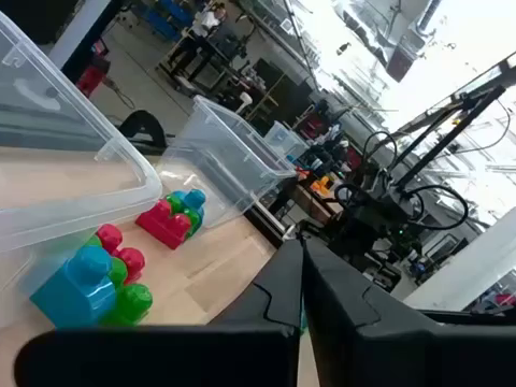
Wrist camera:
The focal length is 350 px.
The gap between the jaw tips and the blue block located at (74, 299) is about 21.6 centimeters.
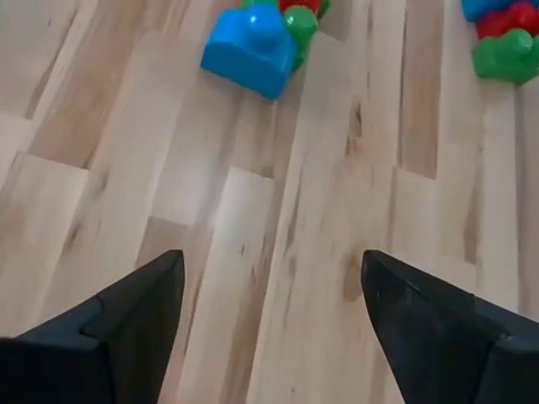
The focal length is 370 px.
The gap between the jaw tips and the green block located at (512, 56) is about 35.9 centimeters.
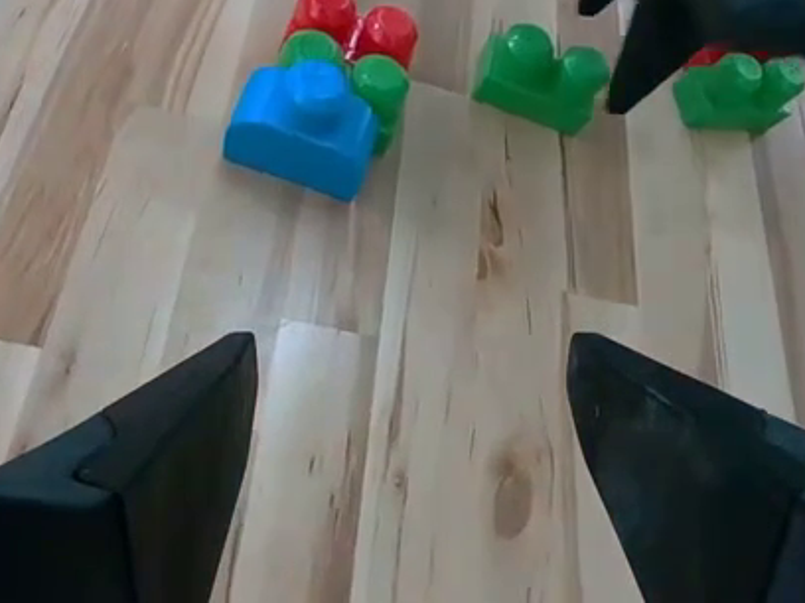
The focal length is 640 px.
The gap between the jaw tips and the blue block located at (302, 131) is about 17.2 centimeters.
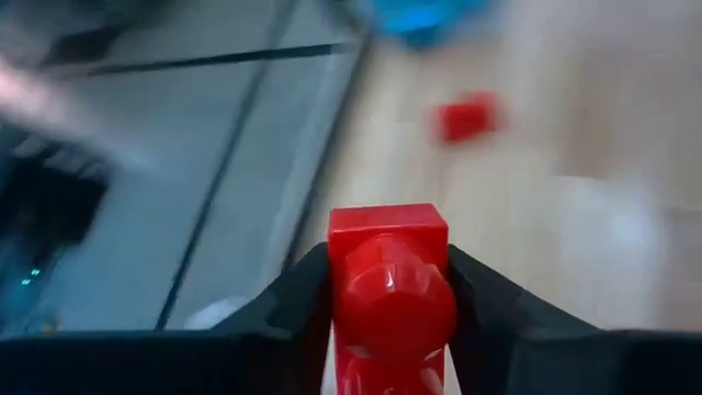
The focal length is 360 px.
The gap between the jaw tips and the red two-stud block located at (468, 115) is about 30.0 centimeters.
